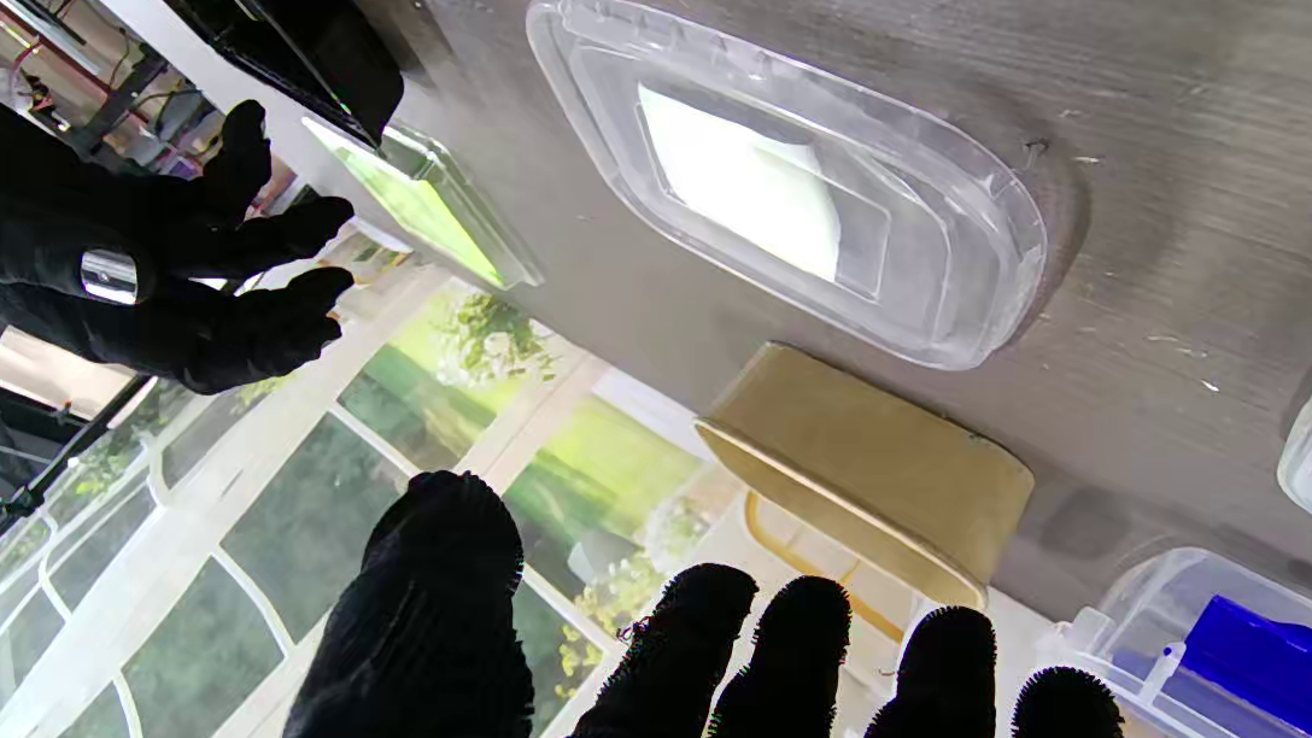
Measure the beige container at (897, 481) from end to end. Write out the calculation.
True size: about 14.1 cm
Edge pixels: (733, 386), (1004, 546)
Size in the image = sqrt((1004 - 733)^2 + (546 - 386)^2) = 315 px
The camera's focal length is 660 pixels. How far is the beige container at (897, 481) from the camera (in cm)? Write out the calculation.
Depth = focal length * true size / size in the image = 660 * 14.1 / 315 = 29.5 cm
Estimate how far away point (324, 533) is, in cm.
71.4
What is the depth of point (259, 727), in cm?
62.4
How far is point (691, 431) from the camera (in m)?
0.610
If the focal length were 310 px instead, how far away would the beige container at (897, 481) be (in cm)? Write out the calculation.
Depth = focal length * true size / size in the image = 310 * 14.1 / 315 = 13.9 cm
